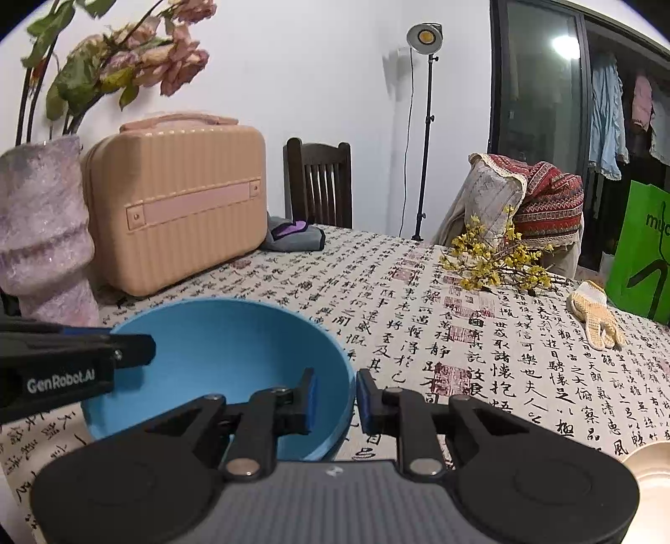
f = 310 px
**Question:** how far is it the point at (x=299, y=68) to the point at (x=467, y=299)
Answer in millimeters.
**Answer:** 889 millimeters.

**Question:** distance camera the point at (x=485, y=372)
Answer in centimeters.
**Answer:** 29.6 centimeters.

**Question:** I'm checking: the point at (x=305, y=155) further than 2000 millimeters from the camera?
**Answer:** No.

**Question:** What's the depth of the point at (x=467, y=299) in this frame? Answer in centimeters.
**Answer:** 45.1 centimeters.

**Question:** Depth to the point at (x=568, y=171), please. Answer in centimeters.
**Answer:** 148.6 centimeters.

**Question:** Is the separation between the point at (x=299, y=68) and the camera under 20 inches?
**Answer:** No.

